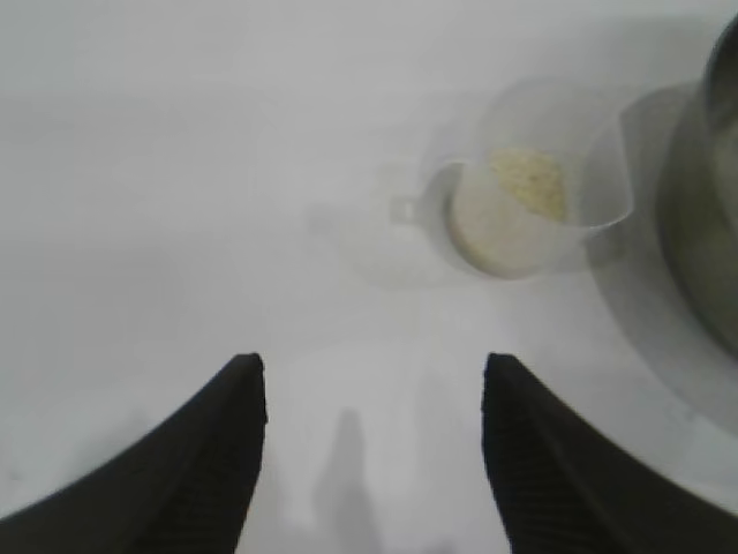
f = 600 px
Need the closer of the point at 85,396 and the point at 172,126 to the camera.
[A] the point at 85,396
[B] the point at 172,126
[A] the point at 85,396

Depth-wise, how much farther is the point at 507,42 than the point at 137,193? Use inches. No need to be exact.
3 in

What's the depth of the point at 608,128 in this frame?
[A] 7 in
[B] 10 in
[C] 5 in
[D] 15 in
[B] 10 in

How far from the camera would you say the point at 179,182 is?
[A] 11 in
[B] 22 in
[A] 11 in

